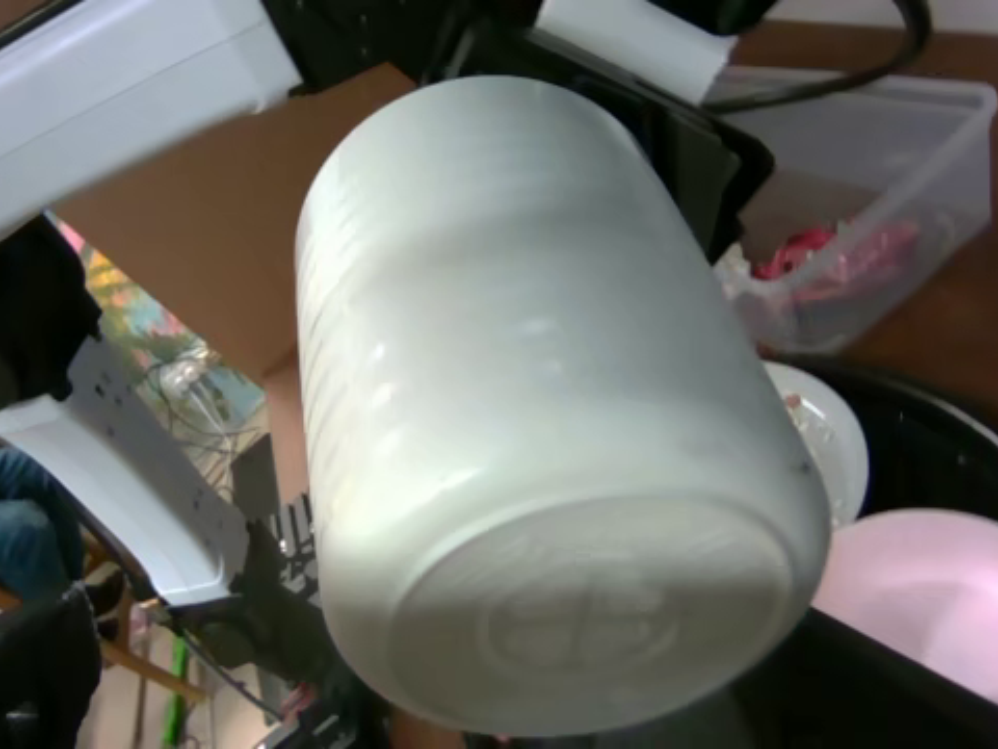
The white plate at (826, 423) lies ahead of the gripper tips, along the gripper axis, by 31.2 centimeters.
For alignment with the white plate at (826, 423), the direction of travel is right.
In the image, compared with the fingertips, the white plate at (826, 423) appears higher.
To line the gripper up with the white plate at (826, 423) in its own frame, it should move 26.4 centimeters to the right and 13.9 centimeters down.
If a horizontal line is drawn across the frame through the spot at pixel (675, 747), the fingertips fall above it.
